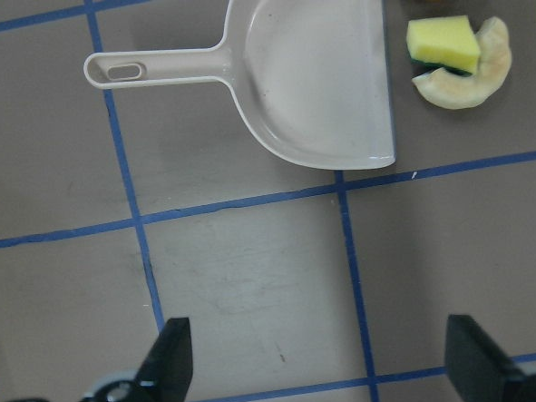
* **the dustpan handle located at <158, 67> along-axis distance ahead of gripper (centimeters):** 26.1
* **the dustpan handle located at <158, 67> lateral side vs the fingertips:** left
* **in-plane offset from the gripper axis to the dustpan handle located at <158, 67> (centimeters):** left 13.7, then up 12.5
